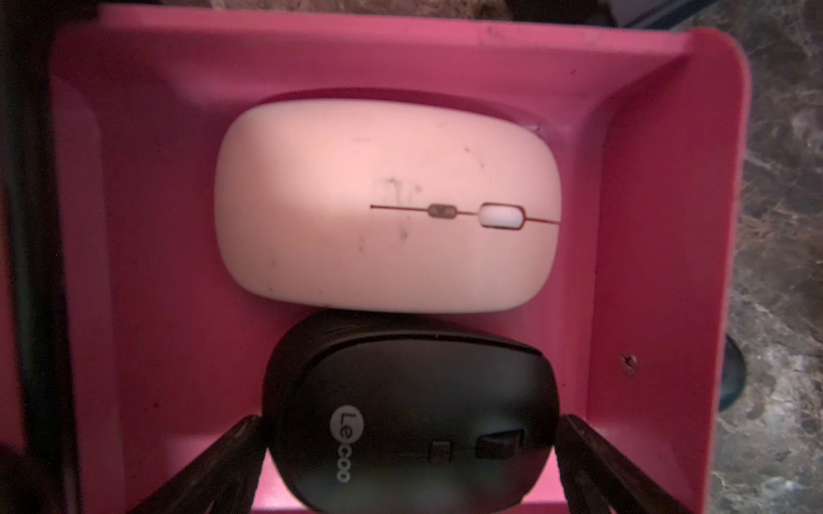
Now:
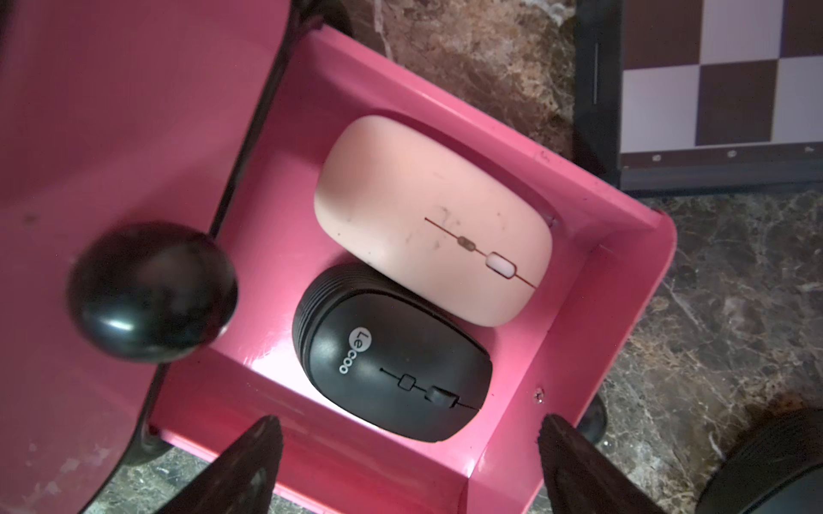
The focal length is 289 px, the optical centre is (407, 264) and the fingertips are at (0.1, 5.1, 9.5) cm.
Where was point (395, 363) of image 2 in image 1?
[411, 434]
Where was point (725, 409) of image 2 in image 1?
out of view
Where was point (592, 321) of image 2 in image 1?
[653, 229]
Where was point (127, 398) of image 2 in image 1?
out of view
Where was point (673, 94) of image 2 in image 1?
out of view
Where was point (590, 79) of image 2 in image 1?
out of view
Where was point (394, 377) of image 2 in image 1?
[418, 453]
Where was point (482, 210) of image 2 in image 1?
[444, 156]
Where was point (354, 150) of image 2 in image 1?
[240, 166]
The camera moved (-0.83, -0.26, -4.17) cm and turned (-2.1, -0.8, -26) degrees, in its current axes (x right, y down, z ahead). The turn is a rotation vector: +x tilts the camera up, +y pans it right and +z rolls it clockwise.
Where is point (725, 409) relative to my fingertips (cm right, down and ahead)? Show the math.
Match in image 1: out of view, so can't triangulate
Estimated depth ~ 15.4 cm
Right of the camera ~ 17.1 cm
Down from the camera ~ 7.2 cm
Offset = (right, down, depth) - fingertips = (17.1, 7.2, 15.4) - (0.1, 5.1, 9.5) = (17.0, 2.1, 5.9) cm
Between the fingers? no
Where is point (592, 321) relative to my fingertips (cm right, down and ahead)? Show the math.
Match in image 1: (653, 229)
Lens distortion: small
Corrected for the turn = (653, 229) rotated by (2.1, 0.8, 26) degrees = (652, 332)
Parallax in x = 652 - 592 = 60 px
Pixels from centre = 652 - 407 = 245 px
Depth = (focal length * move right - pixels from centre * move ahead) / parallax = (289 * (-0.83) - 245 * (-4.17)) / 60 = (-239.87 - (-1021.65)) / 60 = 781.78 / 60 = 13.0 cm
Right of the camera ~ 8.4 cm
Down from the camera ~ 2.4 cm
Offset = (right, down, depth) - fingertips = (8.4, 2.4, 13.0) - (0.1, 5.1, 9.5) = (8.3, -2.7, 3.5) cm
Between the fingers? no
